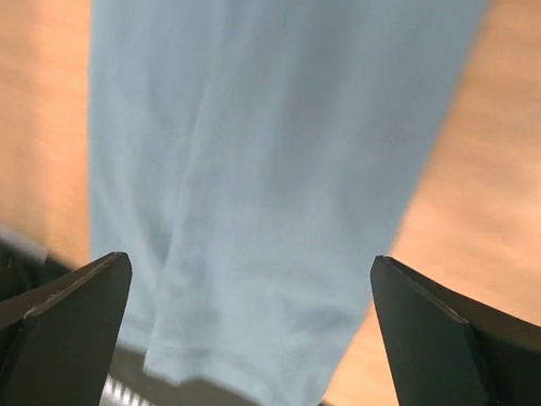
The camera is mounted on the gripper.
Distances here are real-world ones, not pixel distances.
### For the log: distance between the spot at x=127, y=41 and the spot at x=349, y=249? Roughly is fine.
207 millimetres

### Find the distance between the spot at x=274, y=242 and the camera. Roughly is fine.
295 millimetres

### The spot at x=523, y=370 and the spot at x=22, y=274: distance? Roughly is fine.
416 millimetres

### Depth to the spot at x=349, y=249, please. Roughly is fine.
275 millimetres

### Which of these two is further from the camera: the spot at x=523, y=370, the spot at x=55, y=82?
The spot at x=55, y=82

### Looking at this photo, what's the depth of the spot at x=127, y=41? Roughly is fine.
291 millimetres

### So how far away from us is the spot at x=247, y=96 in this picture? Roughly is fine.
270 millimetres

